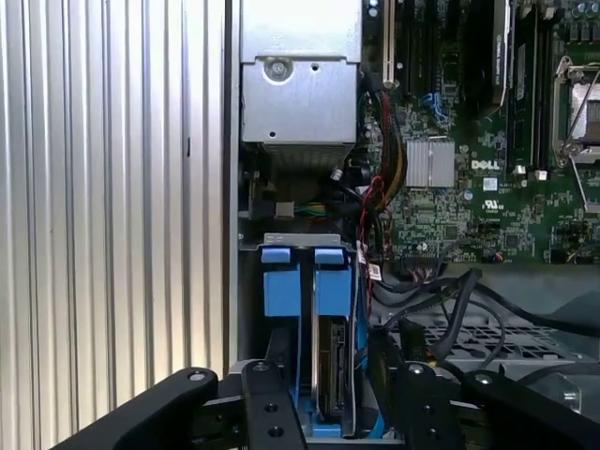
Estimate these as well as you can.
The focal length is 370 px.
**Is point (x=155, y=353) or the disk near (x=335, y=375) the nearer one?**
the disk near (x=335, y=375)

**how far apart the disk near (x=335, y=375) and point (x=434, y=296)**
16.4 cm

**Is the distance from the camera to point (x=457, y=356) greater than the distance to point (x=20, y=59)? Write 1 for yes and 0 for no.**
0

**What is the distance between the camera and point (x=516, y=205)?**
34.9 cm

